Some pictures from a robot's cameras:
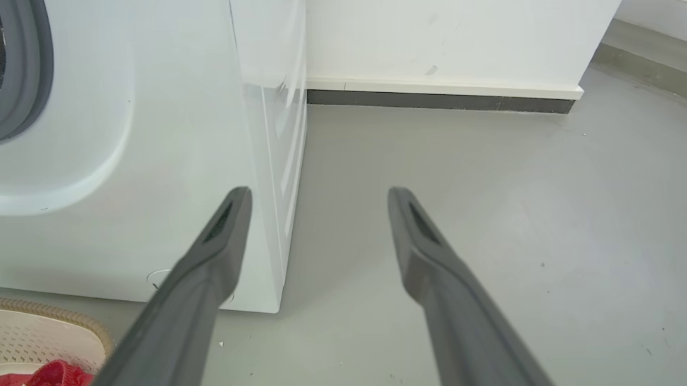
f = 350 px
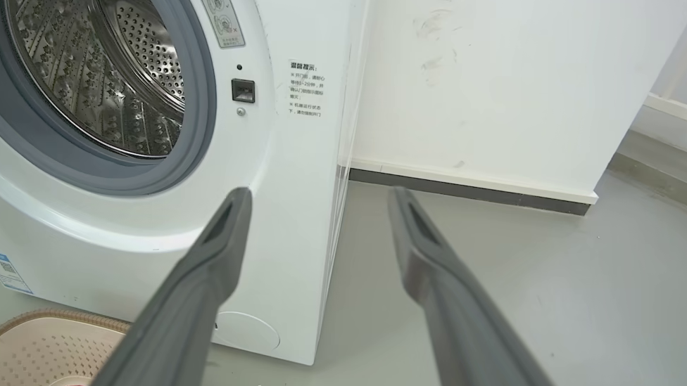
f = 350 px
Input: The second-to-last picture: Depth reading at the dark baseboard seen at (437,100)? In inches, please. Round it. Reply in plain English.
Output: Estimated at 36 in.
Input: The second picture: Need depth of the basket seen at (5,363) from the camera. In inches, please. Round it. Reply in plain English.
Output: About 17 in.
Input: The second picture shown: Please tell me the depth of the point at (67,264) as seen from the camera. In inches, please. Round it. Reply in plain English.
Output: Depth: 20 in.
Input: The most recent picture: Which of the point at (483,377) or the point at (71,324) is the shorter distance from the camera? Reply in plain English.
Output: The point at (483,377) is closer to the camera.
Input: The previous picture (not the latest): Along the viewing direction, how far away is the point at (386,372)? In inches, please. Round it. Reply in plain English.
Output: I'd say 19 in.
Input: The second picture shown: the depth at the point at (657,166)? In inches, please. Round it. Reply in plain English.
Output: 48 in or so.
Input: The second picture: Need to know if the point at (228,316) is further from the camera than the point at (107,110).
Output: No
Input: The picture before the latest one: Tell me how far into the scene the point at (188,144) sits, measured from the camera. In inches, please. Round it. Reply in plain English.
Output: 10 in.
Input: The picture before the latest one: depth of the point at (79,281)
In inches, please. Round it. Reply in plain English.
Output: Depth: 18 in.
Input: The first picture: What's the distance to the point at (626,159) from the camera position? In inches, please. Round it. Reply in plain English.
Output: Around 32 in.
